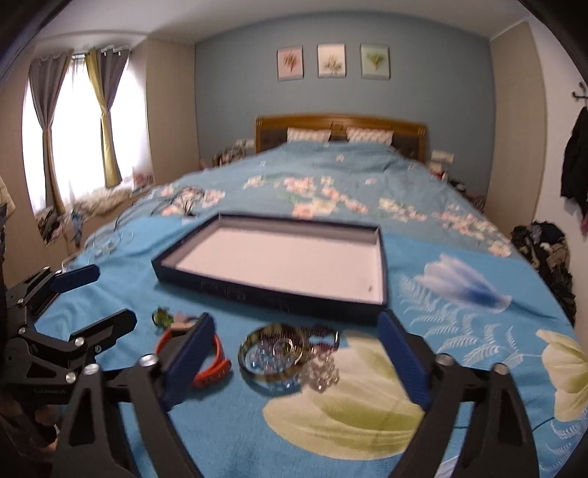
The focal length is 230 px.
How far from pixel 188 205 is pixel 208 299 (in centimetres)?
77.6

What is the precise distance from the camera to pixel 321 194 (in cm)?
78.2

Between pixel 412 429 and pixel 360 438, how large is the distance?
0.040 metres

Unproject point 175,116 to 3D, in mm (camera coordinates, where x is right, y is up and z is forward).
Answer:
(-1459, 1675, 2082)

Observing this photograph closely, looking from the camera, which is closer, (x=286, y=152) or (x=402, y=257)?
(x=402, y=257)

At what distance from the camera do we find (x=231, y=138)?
244.7cm

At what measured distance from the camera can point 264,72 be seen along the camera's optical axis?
1908 mm

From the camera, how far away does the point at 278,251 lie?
1.122 ft

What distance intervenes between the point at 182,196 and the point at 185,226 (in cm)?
70.6

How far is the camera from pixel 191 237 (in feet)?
1.140

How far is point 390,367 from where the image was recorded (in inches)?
6.58

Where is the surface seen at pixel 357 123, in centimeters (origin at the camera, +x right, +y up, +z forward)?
(61.0, 128.4, 189.1)

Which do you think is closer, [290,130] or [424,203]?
[424,203]

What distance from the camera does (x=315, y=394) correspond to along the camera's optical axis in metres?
0.153

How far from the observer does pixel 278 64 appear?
1824 mm

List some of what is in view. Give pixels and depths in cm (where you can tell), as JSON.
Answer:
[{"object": "bed", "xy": [330, 176], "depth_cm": 105.4}, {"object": "flat dark-blue tray", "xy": [382, 265], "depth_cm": 26.7}, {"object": "round shiny bangle", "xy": [273, 353]}]

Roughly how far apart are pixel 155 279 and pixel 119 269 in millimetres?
103

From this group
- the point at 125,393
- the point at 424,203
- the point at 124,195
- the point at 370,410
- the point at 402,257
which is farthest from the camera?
the point at 124,195
